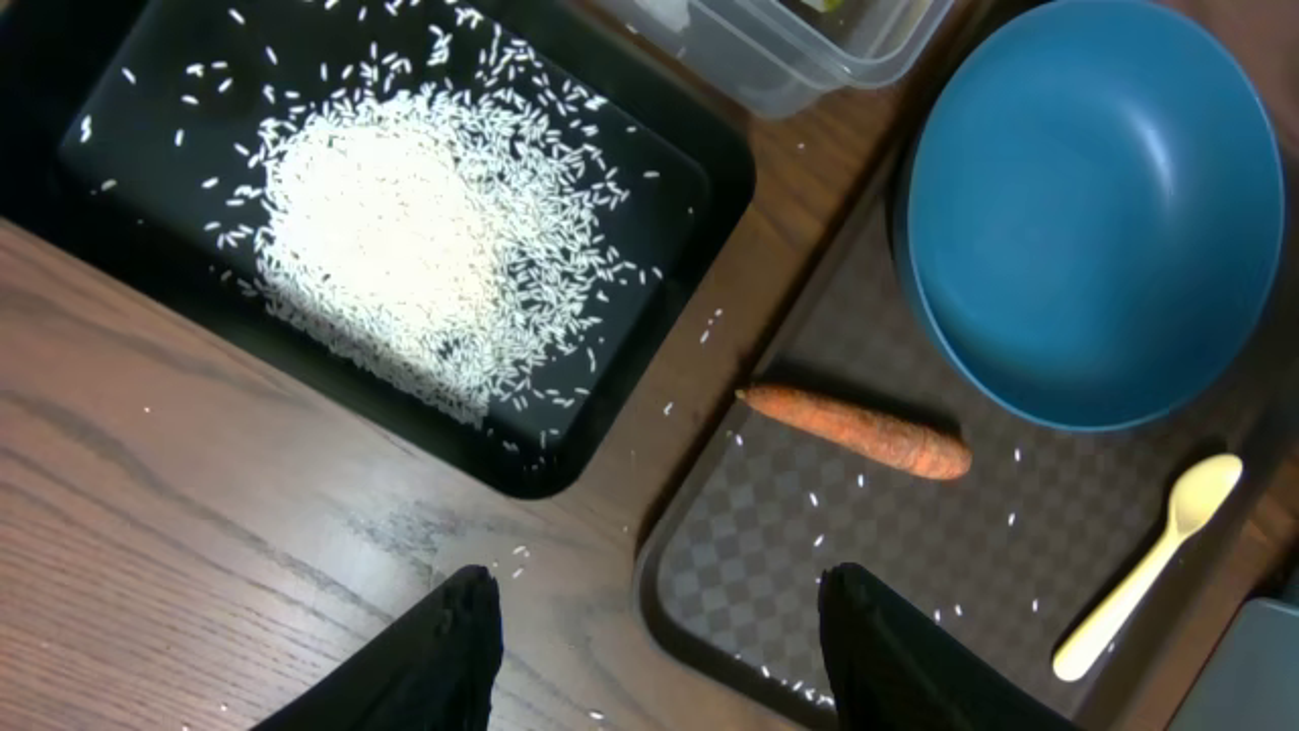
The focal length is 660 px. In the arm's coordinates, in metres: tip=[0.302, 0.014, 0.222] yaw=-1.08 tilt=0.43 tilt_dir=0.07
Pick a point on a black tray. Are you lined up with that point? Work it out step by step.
Black tray: at (70, 39)
Spot straight below the gripper: (563, 403)
Offset right in the picture ≈ -0.196 m
Offset up in the picture ≈ 0.148 m
Picture right, in the arm's axes = (cos(yaw), sin(yaw)) = (cos(-1.08), sin(-1.08)) = (0.471, -0.882)
Picture up, in the arm's axes = (-sin(yaw), cos(yaw)) = (0.882, 0.471)
Move = offset right × picture right + offset up × picture up = -0.196 × (0.471, -0.882) + 0.148 × (0.882, 0.471) = (0.038, 0.243) m
Target = tip + move = (0.302, 0.014) + (0.038, 0.243) = (0.340, 0.257) m
Distance to move = √(0.038² + 0.243²) = 0.246 m
Lined up (within 0.02 m)? 0.246 ≥ 0.02, so no
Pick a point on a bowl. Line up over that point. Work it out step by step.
Bowl: at (1092, 214)
Spot straight below the gripper: (563, 403)
Offset right in the picture ≈ 0.285 m
Offset up in the picture ≈ 0.102 m
Picture right, in the arm's axes = (cos(yaw), sin(yaw)) = (cos(-1.08), sin(-1.08)) = (0.471, -0.882)
Picture up, in the arm's axes = (-sin(yaw), cos(yaw)) = (0.882, 0.471)
Move = offset right × picture right + offset up × picture up = 0.285 × (0.471, -0.882) + 0.102 × (0.882, 0.471) = (0.224, -0.203) m
Target = tip + move = (0.302, 0.014) + (0.224, -0.203) = (0.526, -0.189) m
Distance to move = √(0.224² + (-0.203)²) = 0.302 m
Lined up before moving (within 0.02 m)? 0.302 ≥ 0.02, so no
